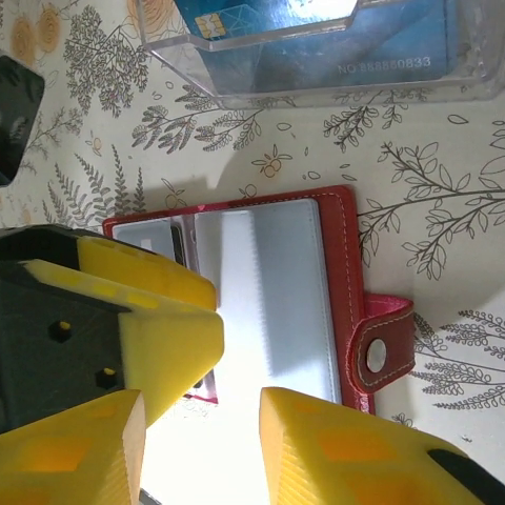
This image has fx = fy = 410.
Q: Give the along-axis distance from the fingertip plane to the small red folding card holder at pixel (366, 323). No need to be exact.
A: 3 centimeters.
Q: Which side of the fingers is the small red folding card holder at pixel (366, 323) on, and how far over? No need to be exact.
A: Right by 5 centimeters.
